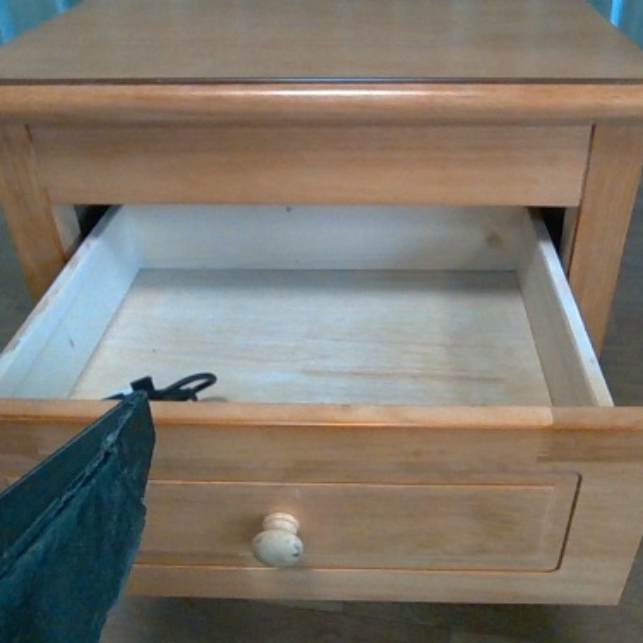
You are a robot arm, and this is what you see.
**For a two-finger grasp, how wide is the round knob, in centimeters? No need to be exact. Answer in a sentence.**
The width of the round knob is 2 cm.

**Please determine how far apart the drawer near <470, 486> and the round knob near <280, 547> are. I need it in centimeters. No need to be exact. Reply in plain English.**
Straight-line distance, the drawer near <470, 486> to the round knob near <280, 547>: 10 cm.

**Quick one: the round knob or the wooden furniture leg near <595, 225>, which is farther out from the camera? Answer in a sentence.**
Between the wooden furniture leg near <595, 225> and the round knob, the more distant from the lens is the wooden furniture leg.

